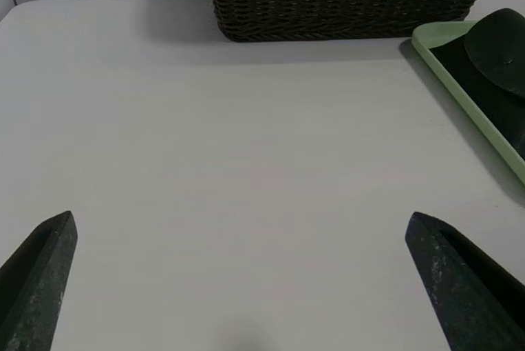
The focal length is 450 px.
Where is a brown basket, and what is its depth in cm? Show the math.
Pixel: (259, 16)
Edge pixels: (216, 16), (464, 16)
Span in pixels = 464 - 216 = 248 px
Real span ≈ 23.2 cm
Depth = focal length · real span / span in pixels = 450 · 23.2 / 248 = 42.1 cm
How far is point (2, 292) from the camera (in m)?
0.087
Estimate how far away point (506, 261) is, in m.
0.231
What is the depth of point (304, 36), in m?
0.427
